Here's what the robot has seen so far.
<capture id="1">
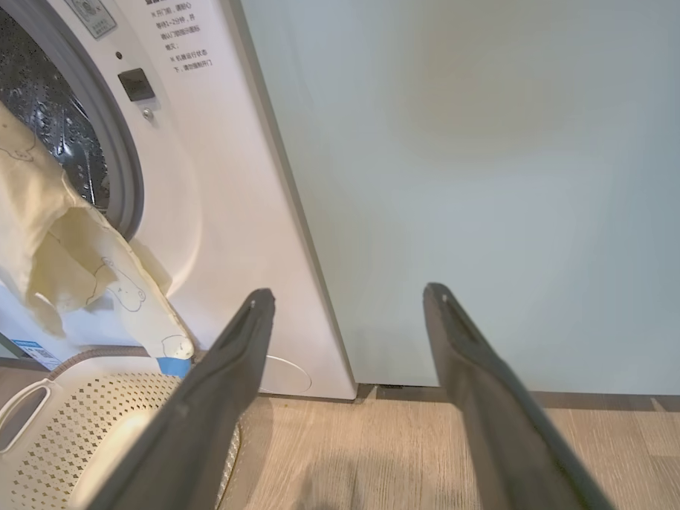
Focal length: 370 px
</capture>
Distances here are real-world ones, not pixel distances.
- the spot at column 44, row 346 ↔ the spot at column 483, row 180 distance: 28.5 in
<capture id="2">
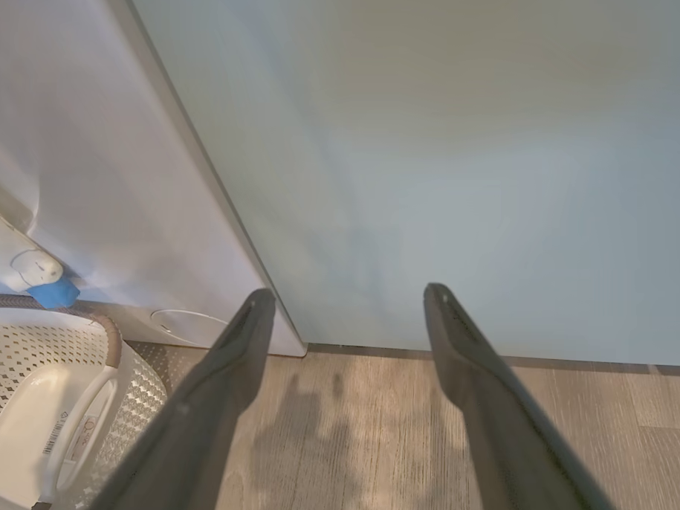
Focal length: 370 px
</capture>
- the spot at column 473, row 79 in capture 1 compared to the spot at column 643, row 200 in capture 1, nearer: The spot at column 473, row 79 in capture 1
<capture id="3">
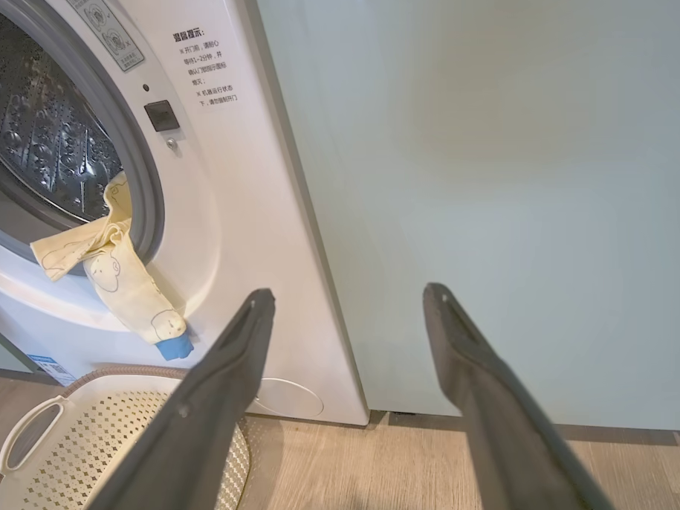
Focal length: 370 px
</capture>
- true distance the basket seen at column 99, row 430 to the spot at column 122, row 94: 21.4 in
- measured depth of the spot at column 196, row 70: 9.5 in
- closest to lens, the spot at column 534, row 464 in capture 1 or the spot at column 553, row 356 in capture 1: The spot at column 534, row 464 in capture 1
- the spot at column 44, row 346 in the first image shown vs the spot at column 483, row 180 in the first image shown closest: The spot at column 483, row 180 in the first image shown
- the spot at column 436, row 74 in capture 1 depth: 8.7 in
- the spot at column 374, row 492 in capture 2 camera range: 15.1 in
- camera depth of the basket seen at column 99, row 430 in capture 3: 22.7 in
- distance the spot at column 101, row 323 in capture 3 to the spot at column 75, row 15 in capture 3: 15.3 in
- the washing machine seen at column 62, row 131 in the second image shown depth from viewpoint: 7.8 in
